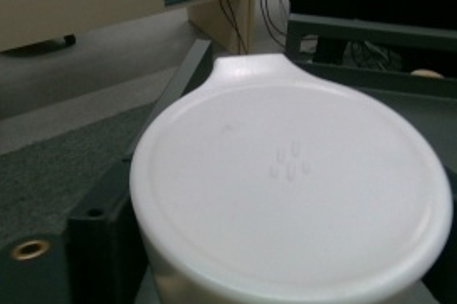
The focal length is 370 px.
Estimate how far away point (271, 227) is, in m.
0.069
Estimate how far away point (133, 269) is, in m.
0.083
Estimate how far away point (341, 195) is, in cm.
7.4
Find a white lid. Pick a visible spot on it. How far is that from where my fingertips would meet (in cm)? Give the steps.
Where the fingertips would meet: pixel (264, 176), depth ≈ 11.4 cm
White lid: pixel (289, 177), depth ≈ 7.7 cm
Forward = object depth − fingertip depth = 7.7 − 11.4 = -3.7 cm
Right of the fingertips ≈ 0.2 cm
Down from the fingertips ≈ -0.2 cm
Straight-line distance = √(forward² + right² + down²) = √((-3.7)² + 0.2² + (-0.2)²) = 3.7 cm
